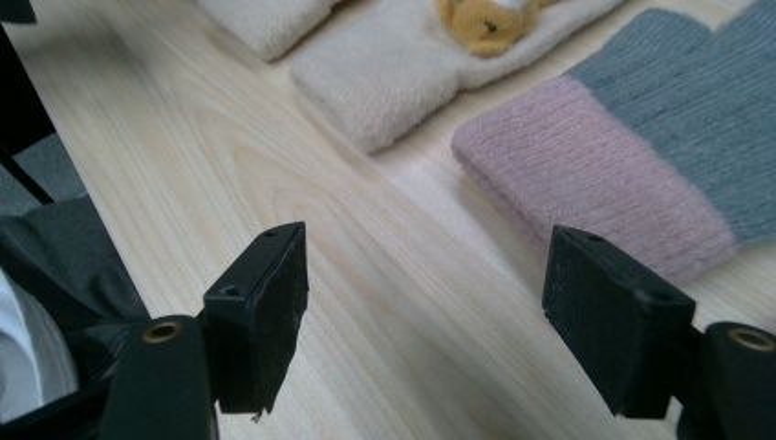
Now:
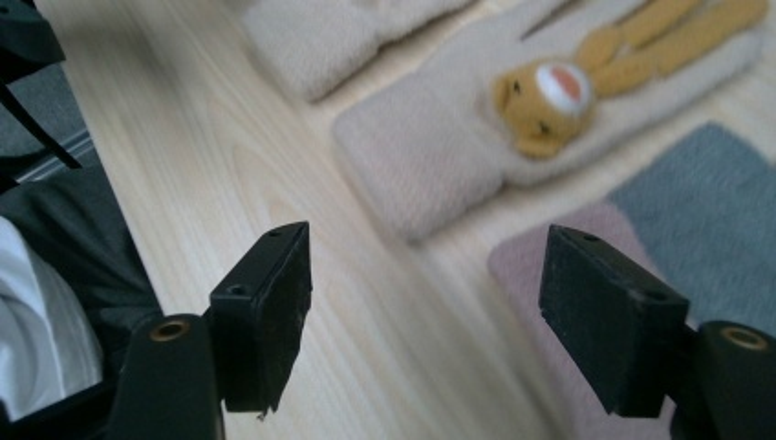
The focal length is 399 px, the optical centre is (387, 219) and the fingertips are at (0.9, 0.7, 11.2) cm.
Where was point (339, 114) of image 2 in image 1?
[296, 59]
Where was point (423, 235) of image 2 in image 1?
[386, 140]
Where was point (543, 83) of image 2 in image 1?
out of view
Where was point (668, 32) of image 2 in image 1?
out of view
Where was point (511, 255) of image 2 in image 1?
[472, 128]
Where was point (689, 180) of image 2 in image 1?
[637, 52]
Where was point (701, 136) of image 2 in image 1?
[643, 19]
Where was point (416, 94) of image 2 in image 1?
[368, 28]
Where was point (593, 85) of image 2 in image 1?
out of view
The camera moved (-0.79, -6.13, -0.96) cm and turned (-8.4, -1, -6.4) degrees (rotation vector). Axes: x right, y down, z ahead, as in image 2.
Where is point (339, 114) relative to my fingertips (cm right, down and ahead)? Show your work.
Same point in image 1: (296, 59)
Lens distortion: small
Corrected for the turn = (296, 59) rotated by (8.4, 1, 6.4) degrees = (320, -23)
Disparity in y = -23 − 114 = -137 px
Pixels from centre = -23 − 219 = -242 px
Depth = (focal length × move down − pixels from centre × move ahead) ÷ disparity = (399 × (-6.13) − (-242) × (-0.96)) ÷ (-137) = (-2445.87 − 232.32) ÷ (-137) = -2678.19 ÷ (-137) = 19.5 cm
Right of the camera = (x − centre x) × depth ÷ focal length = (339 − 387) × 19.5 ÷ 399 = -2.3 cm
Down from the camera = (y − centre y) × depth ÷ focal length = (114 − 219) × 19.5 ÷ 399 = -5.1 cm
From the fingertips = (right, down, depth) − fingertips = (-2.3, -5.1, 19.5) − (0.9, 0.7, 11.2) = (-3.2, -5.8, 8.3) cm
Is that point where the fingertips would close? no
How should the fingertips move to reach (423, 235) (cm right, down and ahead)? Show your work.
Same point in image 1: (386, 140)
Lens distortion: small
Corrected for the turn = (386, 140) rotated by (8.4, 1, 6.4) degrees = (406, 78)
Disparity in y = 78 − 235 = -157 px
Pixels from centre = 78 − 219 = -141 px
Depth = (focal length × move down − pixels from centre × move ahead) ÷ disparity = (399 × (-6.13) − (-141) × (-0.96)) ÷ (-157) = (-2445.87 − 135.36) ÷ (-157) = -2581.23 ÷ (-157) = 16.4 cm
Right of the camera = (x − centre x) × depth ÷ focal length = (423 − 387) × 16.4 ÷ 399 = 1.5 cm
Down from the camera = (y − centre y) × depth ÷ focal length = (235 − 219) × 16.4 ÷ 399 = 0.7 cm
From the fingertips = (right, down, depth) − fingertips = (1.5, 0.7, 16.4) − (0.9, 0.7, 11.2) = (0.6, 0.0, 5.2) cm
Is that point where the fingertips would close? no
